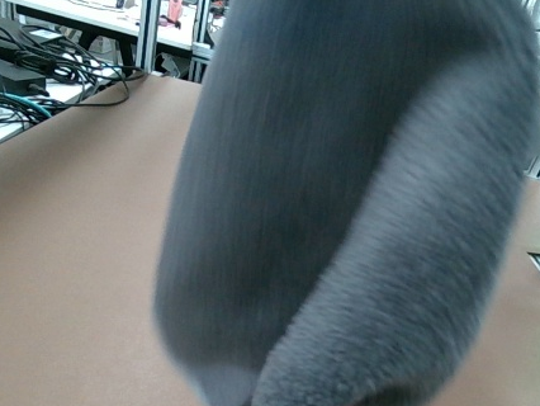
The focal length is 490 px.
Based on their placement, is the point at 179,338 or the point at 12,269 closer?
the point at 179,338

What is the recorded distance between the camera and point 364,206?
0.128 meters

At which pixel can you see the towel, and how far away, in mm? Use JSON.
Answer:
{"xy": [354, 183], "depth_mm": 130}

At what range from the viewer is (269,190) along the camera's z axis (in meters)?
0.134

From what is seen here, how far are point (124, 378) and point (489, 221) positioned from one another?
15.89 inches

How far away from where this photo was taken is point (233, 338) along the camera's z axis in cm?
14.7

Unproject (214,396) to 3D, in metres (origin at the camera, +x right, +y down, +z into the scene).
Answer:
(-0.017, 0.061, 0.151)

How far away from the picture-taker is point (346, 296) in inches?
4.87

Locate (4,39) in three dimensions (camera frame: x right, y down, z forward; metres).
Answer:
(-0.495, -0.303, 0.980)

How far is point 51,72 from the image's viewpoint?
993 millimetres

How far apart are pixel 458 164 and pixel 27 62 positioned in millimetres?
1019

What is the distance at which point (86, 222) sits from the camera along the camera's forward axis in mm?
666

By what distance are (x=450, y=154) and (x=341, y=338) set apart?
0.052 meters

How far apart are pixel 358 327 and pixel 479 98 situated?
0.204 ft

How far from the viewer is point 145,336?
19.45 inches

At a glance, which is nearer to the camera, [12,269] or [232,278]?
[232,278]

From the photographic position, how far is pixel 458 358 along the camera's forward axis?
0.398ft
